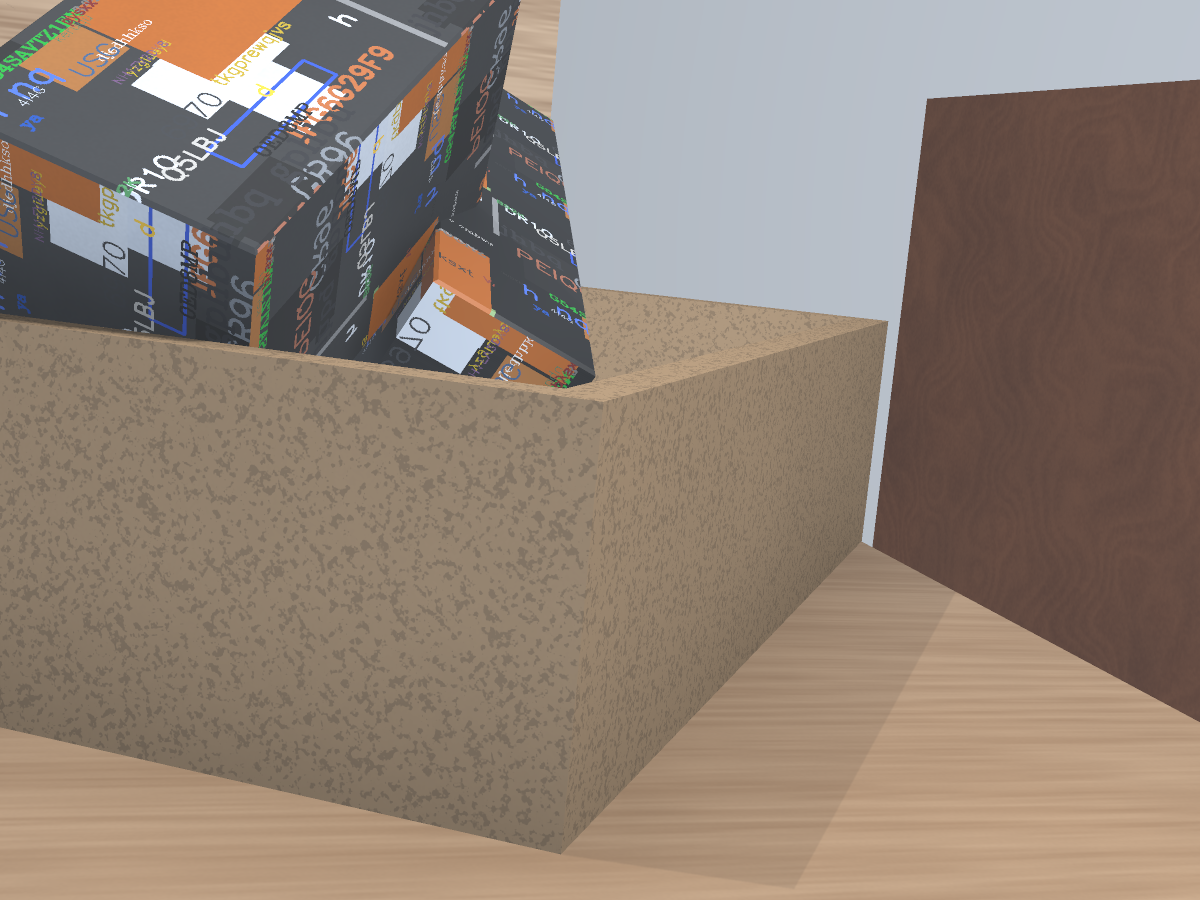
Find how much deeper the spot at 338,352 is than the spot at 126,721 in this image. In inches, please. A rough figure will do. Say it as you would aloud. Two inches.
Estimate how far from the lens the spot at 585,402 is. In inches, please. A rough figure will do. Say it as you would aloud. Ten inches.
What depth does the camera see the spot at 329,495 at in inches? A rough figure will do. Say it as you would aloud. Eleven inches.
